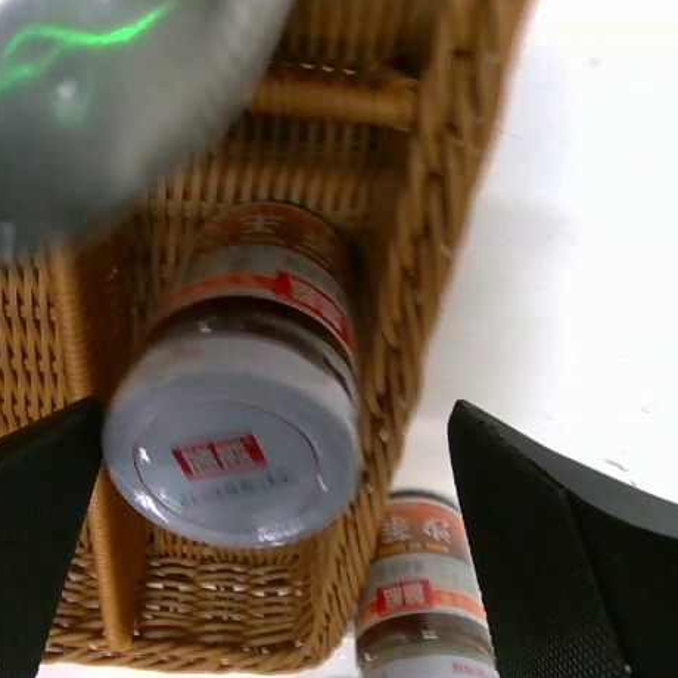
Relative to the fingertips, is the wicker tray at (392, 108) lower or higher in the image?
higher
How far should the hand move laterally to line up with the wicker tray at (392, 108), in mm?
27 right
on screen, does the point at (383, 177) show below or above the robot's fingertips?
above
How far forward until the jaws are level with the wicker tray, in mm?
43
